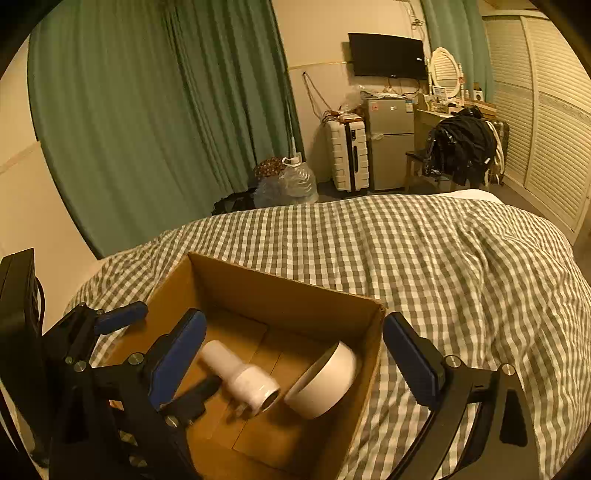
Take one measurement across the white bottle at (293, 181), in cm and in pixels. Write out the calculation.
True size ≈ 25.7 cm
Edges: (280, 184), (315, 177)
Apparent size = √((315 − 280)² + (184 − 177)²) = 36 px
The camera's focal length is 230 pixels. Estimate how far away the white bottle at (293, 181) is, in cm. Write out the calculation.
Distance from the camera = focal length × true size / apparent size = 230 × 25.7 / 36 = 164.2 cm
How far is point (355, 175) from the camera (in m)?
1.748
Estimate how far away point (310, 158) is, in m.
2.088
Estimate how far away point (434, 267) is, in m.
0.297
